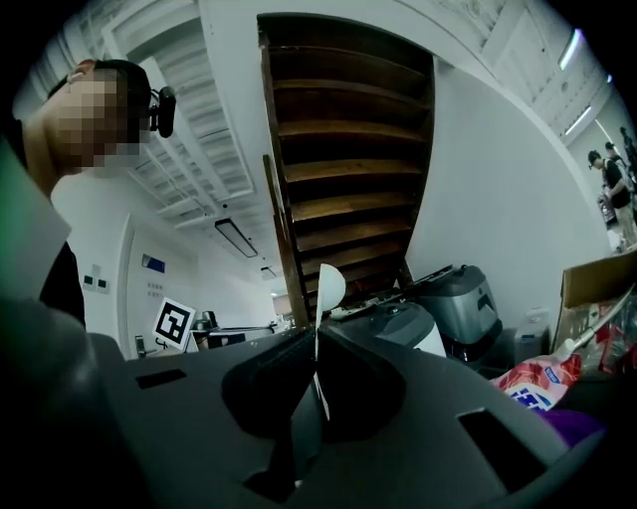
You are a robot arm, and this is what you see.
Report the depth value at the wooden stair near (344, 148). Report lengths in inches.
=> Depth: 35.6 in.
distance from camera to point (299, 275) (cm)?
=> I'd estimate 138.6 cm.
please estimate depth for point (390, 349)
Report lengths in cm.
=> About 6.1 cm.
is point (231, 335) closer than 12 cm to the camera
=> nope
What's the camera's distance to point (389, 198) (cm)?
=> I'd estimate 120.4 cm.
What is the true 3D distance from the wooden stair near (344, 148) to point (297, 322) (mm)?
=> That's roughly 1606 mm.
